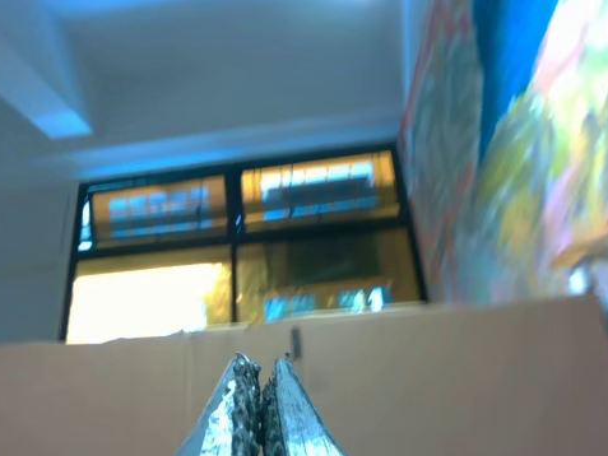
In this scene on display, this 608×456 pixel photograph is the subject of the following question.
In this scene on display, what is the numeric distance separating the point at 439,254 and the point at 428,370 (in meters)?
1.448

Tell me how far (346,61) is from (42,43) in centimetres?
212.6

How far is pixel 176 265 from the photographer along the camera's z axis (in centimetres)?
348.5

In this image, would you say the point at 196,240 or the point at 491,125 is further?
the point at 196,240

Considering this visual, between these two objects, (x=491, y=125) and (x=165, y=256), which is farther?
(x=165, y=256)

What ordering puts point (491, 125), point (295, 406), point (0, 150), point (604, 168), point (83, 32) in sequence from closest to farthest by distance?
point (295, 406)
point (604, 168)
point (491, 125)
point (83, 32)
point (0, 150)

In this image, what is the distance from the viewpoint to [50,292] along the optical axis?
11.115 ft

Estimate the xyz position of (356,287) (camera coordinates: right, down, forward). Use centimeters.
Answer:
(38.3, 44.4, 314.6)

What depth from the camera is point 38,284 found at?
342.4cm

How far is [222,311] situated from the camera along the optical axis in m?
3.291

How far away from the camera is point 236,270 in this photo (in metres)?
3.363

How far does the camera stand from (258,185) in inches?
139.65

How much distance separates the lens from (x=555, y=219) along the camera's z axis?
1.039 meters

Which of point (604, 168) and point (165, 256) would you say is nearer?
point (604, 168)

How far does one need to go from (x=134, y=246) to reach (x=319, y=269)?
65.50 inches

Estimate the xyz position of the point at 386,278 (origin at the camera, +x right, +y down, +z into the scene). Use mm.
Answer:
(604, 372, 3126)

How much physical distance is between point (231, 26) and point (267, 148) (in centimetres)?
95.1

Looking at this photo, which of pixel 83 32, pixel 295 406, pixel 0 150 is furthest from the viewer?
pixel 0 150

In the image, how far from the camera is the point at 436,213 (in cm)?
219.7

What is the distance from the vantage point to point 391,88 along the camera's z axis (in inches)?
116.73

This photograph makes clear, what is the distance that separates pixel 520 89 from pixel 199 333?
105.5 cm

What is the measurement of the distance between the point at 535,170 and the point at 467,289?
768 millimetres

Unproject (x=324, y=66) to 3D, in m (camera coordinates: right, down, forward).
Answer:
(0.143, -1.180, 3.036)
